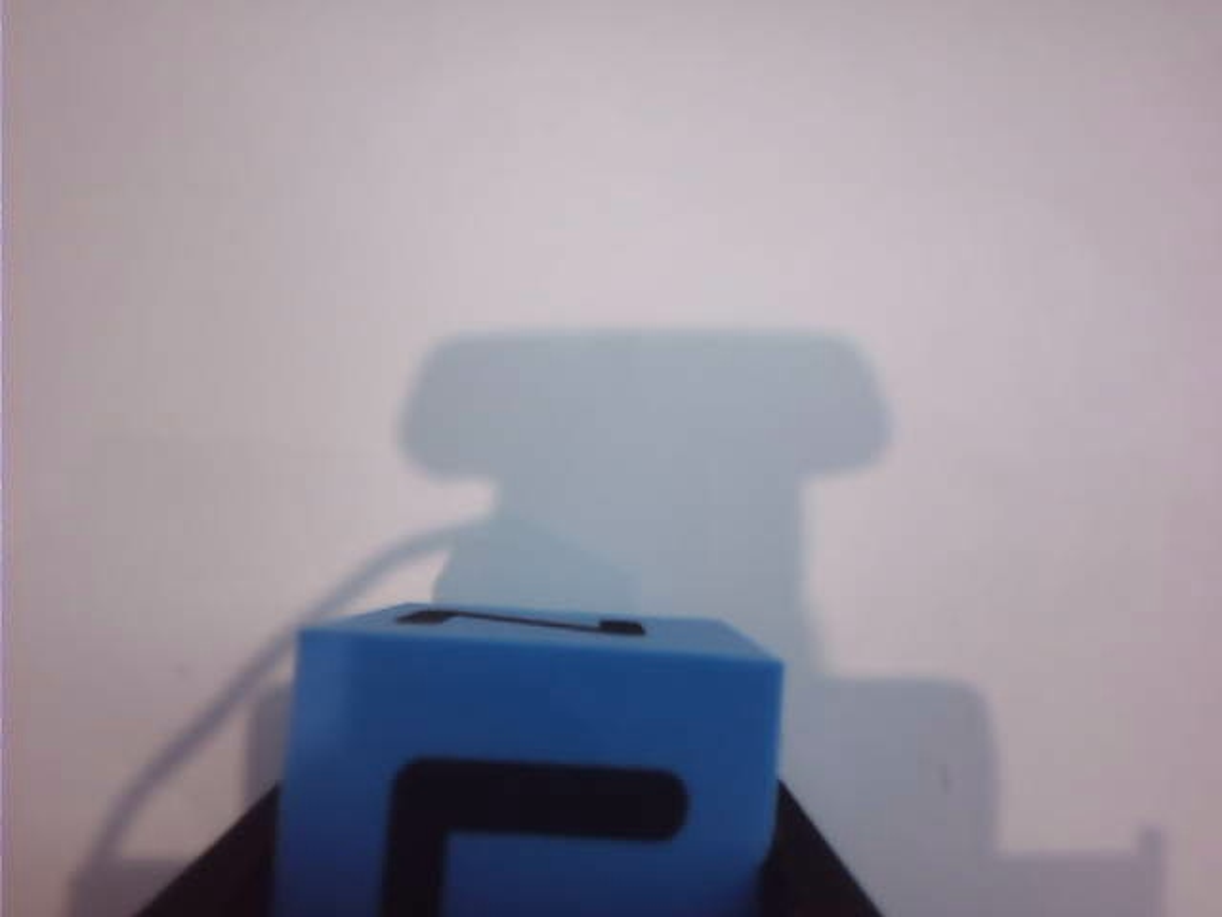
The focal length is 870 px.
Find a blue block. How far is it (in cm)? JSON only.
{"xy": [493, 763], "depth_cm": 8.5}
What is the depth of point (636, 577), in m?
0.15
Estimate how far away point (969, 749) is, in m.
0.15
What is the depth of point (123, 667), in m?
0.14
